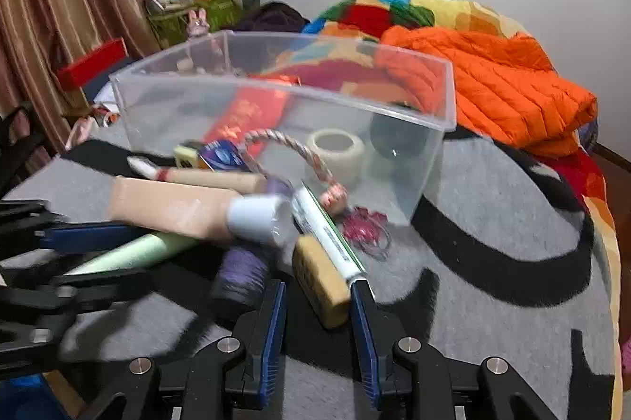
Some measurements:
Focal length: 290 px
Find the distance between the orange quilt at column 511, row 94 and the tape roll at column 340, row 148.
0.413m

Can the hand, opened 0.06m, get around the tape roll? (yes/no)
Yes

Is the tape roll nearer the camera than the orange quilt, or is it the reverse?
The tape roll

